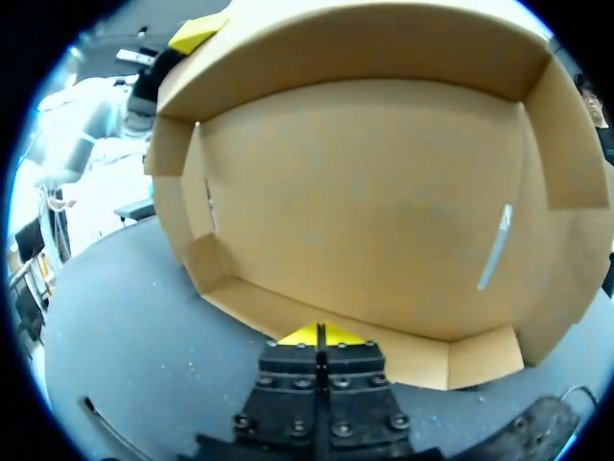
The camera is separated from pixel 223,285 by 163 millimeters.
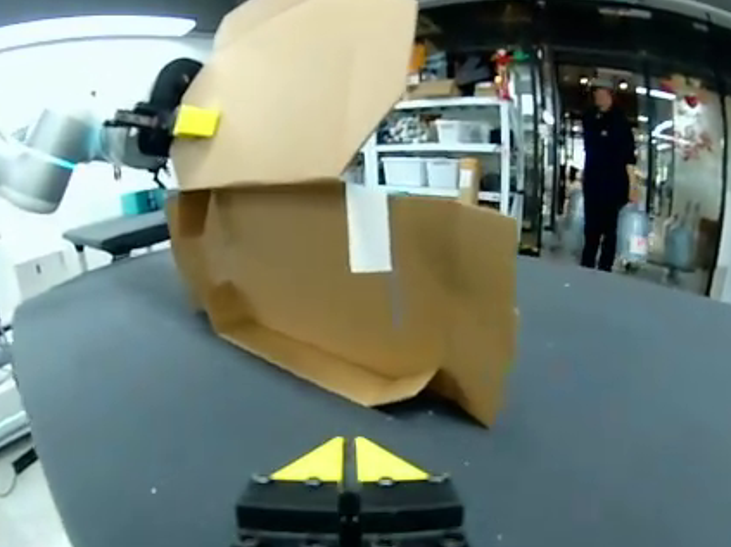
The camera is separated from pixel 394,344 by 254 millimeters.
